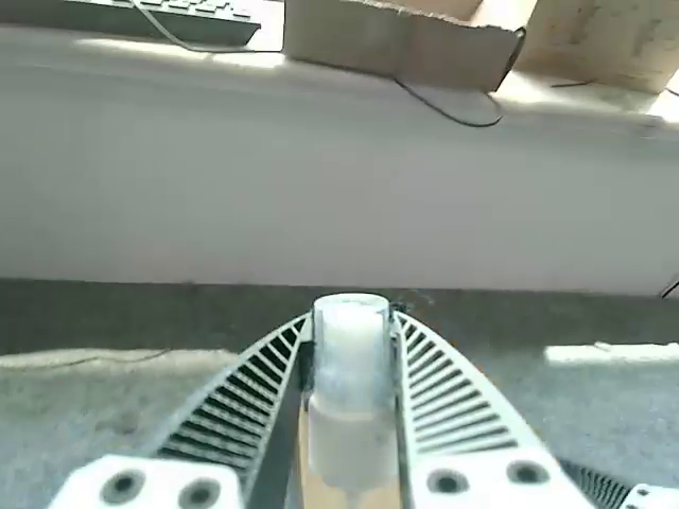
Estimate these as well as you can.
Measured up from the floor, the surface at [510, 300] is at 0.0 centimetres.
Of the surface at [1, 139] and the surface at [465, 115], the surface at [465, 115] is higher.
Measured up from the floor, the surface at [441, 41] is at 31.0 centimetres.
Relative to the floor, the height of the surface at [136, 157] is 15.5 centimetres.
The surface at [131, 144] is 16.9 centimetres above the floor.
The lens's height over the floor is 40.6 centimetres.
